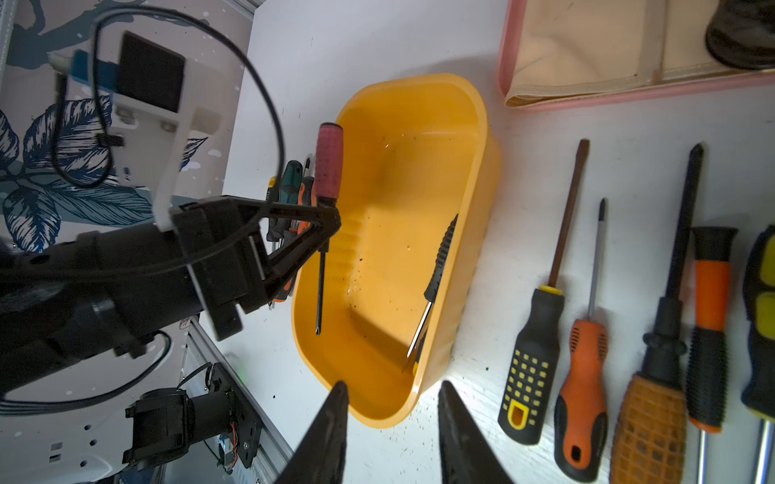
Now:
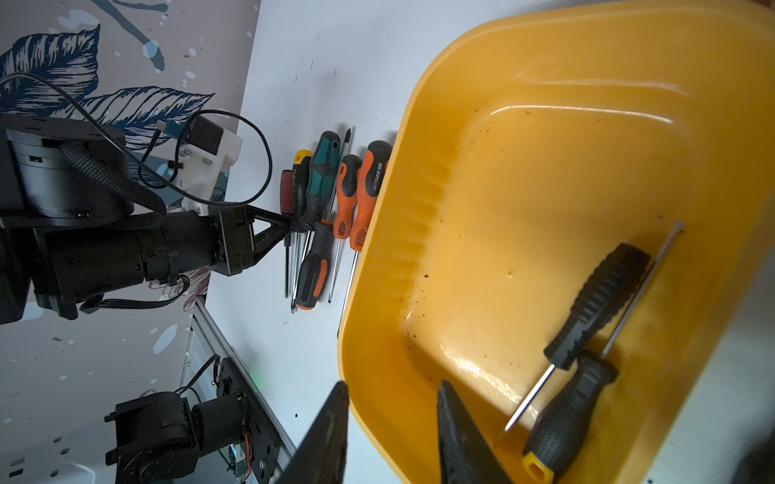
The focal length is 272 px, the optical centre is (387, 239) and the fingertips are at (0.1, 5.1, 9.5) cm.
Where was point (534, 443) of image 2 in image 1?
[418, 356]
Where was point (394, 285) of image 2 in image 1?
[338, 267]
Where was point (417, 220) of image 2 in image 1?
[352, 218]
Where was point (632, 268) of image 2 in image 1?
[455, 225]
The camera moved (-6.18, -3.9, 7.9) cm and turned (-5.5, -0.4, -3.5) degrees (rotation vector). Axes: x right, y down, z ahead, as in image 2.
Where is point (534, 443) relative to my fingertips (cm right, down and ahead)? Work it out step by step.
Same point in image 1: (418, 356)
Lens distortion: small
Without the rotation = (418, 356) rotated by (5.5, 0.4, 3.5) degrees = (413, 328)
Disparity in x = 413 − 534 = -121 px
Pixels from centre = 413 − 387 = 26 px
Depth = (focal length × move right − pixels from centre × move ahead) ÷ disparity = (272 × (-6.18) − 26 × 7.9) ÷ (-121) = (-1680.96 − 205.4) ÷ (-121) = -1886.36 ÷ (-121) = 15.6 cm
Right of the camera ≈ 8.5 cm
Down from the camera ≈ 11.0 cm
From the fingertips = (right, down, depth) − fingertips = (8.5, 11.0, 15.6) − (0.1, 5.1, 9.5) = (8.4, 5.9, 6.1) cm
Would the fingertips close on that exact spot? no
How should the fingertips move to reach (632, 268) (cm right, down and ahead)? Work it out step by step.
Same point in image 1: (455, 225)
Lens distortion: small
Without the rotation = (455, 225) rotated by (5.5, 0.4, 3.5) degrees = (459, 203)
Disparity in x = 459 − 632 = -173 px
Pixels from centre = 459 − 387 = 72 px
Depth = (focal length × move right − pixels from centre × move ahead) ÷ disparity = (272 × (-6.18) − 72 × 7.9) ÷ (-173) = (-1680.96 − 568.8) ÷ (-173) = -2249.76 ÷ (-173) = 13.0 cm
Right of the camera = (x − centre x) × depth ÷ focal length = (632 − 387) × 13.0 ÷ 272 = 11.7 cm
Down from the camera = (y − centre y) × depth ÷ focal length = (268 − 239) × 13.0 ÷ 272 = 1.4 cm
From the fingertips = (right, down, depth) − fingertips = (11.7, 1.4, 13.0) − (0.1, 5.1, 9.5) = (11.6, -3.7, 3.5) cm
Would the fingertips close on that exact spot? no
